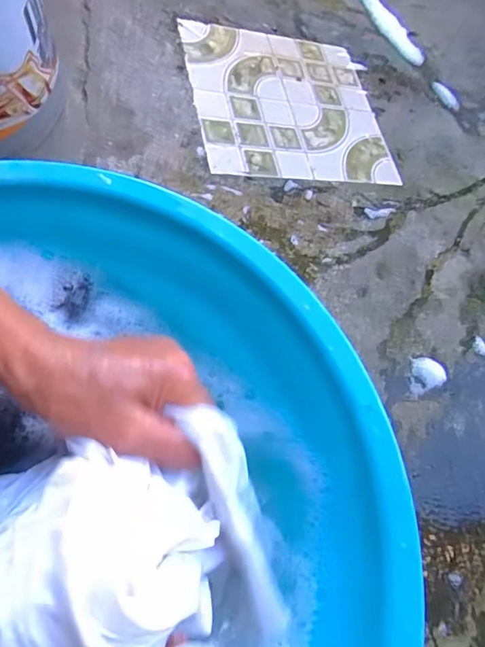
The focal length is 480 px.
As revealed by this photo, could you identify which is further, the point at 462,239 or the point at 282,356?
the point at 462,239

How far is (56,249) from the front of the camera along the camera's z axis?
0.368 m

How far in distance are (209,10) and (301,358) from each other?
2.195 feet

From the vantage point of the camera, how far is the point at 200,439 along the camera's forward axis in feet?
0.871

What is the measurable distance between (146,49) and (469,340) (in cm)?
57.0

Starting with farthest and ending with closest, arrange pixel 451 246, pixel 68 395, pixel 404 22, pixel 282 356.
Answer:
pixel 404 22 → pixel 451 246 → pixel 282 356 → pixel 68 395

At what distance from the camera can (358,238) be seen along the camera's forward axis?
62.7 centimetres

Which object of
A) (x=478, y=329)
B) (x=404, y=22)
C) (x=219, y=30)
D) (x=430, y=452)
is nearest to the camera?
(x=430, y=452)

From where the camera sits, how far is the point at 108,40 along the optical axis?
63.3 cm

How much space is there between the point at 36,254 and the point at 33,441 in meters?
0.140

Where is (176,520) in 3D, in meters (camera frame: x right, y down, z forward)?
(-0.034, 0.103, 0.250)

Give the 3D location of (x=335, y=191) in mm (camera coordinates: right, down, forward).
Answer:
(127, -181, 655)

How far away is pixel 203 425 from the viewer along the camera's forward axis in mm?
269

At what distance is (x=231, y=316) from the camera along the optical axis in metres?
0.357

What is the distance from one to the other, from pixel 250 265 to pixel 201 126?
1.259 ft

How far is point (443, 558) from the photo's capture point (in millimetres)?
434

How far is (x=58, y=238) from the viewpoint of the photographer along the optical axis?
0.363 m

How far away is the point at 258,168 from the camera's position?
24.86 inches

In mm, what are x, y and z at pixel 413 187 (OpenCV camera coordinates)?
(253, -202, 706)

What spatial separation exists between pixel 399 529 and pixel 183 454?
0.413 feet

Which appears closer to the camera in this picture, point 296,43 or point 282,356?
point 282,356

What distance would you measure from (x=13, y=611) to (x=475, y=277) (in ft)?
2.026

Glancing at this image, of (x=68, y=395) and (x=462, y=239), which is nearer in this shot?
(x=68, y=395)
